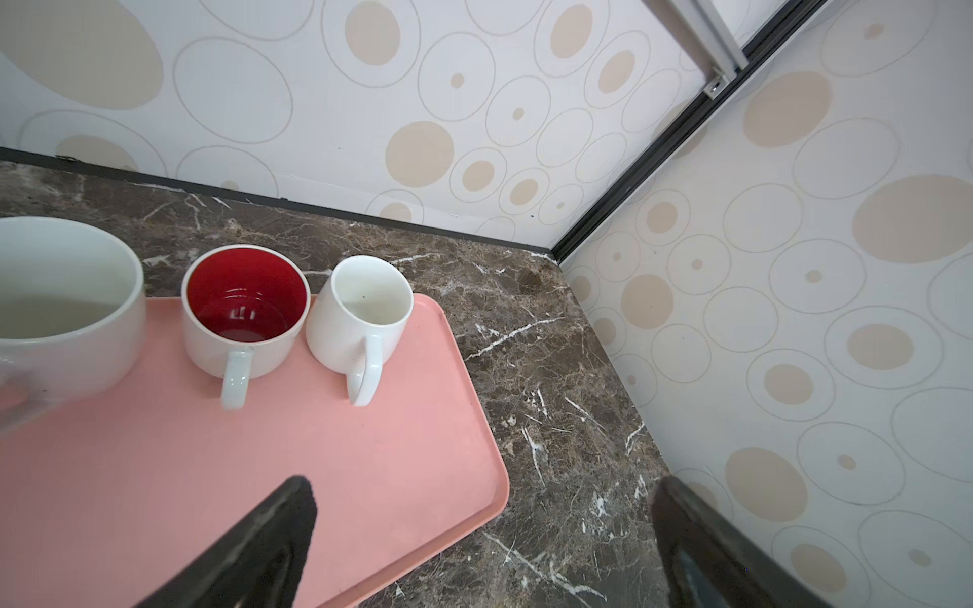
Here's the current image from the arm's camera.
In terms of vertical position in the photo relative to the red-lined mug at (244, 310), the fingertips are further down.
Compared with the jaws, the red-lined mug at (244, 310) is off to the left.
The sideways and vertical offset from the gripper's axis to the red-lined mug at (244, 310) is 8.5 inches to the left and 2.2 inches down.
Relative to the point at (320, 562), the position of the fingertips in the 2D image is higher.
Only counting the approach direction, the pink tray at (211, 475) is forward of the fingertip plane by 4.7 inches.
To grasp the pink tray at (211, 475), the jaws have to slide left.
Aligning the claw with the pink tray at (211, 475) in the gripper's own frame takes 8.0 inches to the left and 5.4 inches down.
